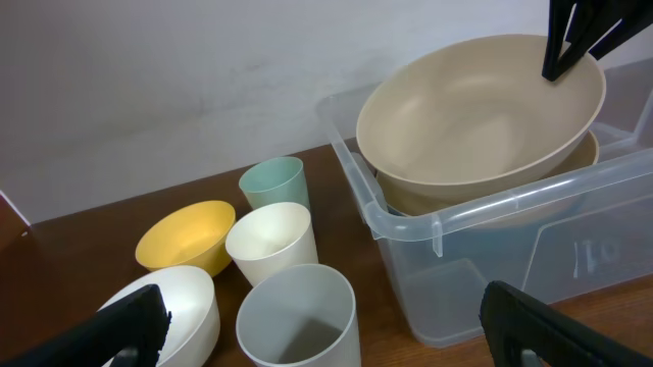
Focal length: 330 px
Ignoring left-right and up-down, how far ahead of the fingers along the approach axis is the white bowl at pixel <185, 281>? Estimated 17.9 centimetres.
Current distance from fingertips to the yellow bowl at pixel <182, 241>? I estimate 38.6 centimetres.
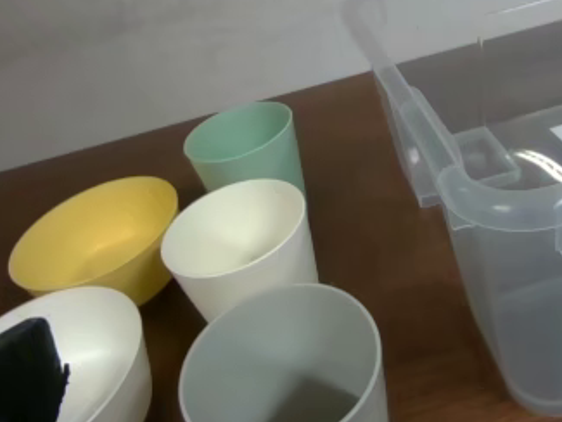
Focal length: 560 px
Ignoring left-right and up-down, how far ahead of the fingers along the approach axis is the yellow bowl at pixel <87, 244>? Estimated 28.2 centimetres.
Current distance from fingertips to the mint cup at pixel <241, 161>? I estimate 25.3 centimetres.
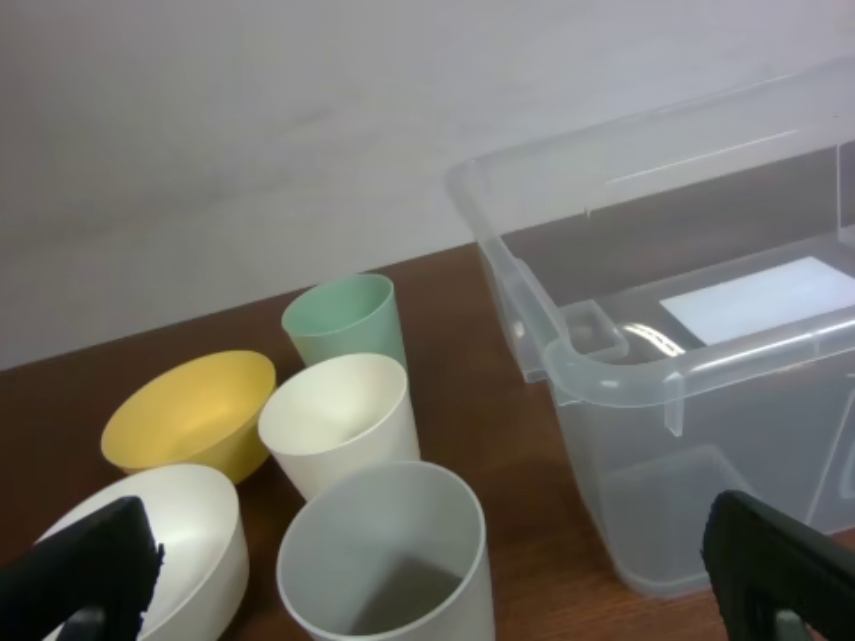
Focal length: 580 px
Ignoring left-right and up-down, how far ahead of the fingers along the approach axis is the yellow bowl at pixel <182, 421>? Estimated 28.2 centimetres.
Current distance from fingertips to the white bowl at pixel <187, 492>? I estimate 27.8 centimetres.
